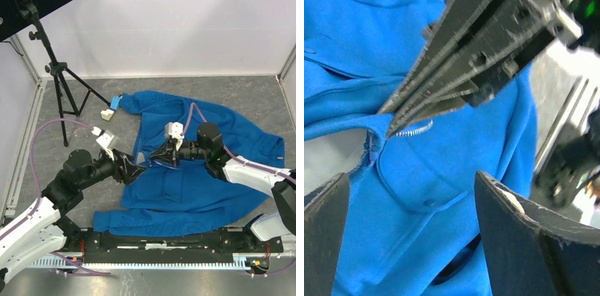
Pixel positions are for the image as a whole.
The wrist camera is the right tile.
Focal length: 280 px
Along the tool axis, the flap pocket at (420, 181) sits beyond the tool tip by 11.1 cm.
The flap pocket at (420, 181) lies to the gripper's right.
